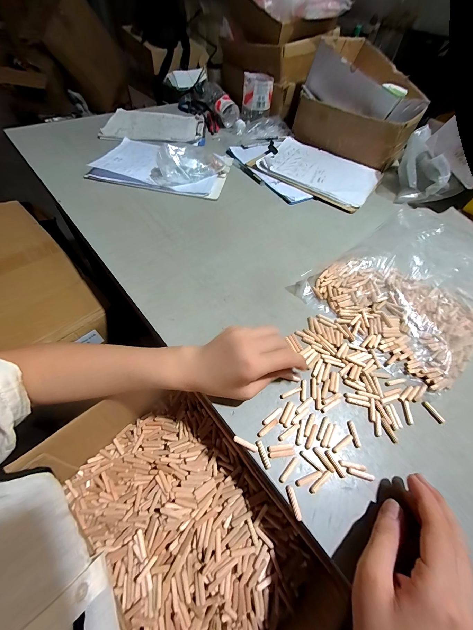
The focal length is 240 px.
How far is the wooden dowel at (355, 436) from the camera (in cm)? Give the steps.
Endpoints: (349, 420), (358, 448)
Actual span: about 3.6 cm
Apparent span = sqrt((358 - 349)^2 + (448 - 420)^2) = 29 px
Distance = focal length * actual span / apparent span = 240 * 3.6 / 29 = 29.8 cm
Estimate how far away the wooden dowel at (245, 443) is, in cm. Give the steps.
Endpoints: (233, 438), (258, 450)
Actual span: about 3.2 cm
Apparent span = sqrt((258 - 233)^2 + (450 - 438)^2) = 28 px
Distance = focal length * actual span / apparent span = 240 * 3.2 / 28 = 27.4 cm
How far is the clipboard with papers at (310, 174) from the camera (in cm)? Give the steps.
Endpoints: (265, 154), (369, 195)
Actual span: about 31.3 cm
Apparent span = sqrt((369 - 265)^2 + (195 - 154)^2) = 112 px
Distance = focal length * actual span / apparent span = 240 * 31.3 / 112 = 67.1 cm
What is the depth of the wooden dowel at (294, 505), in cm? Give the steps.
Endpoints: (288, 485), (299, 521)
Actual span: about 4.0 cm
Apparent span = sqrt((299 - 288)^2 + (521 - 485)^2) = 38 px
Distance = focal length * actual span / apparent span = 240 * 4.0 / 38 = 25.3 cm
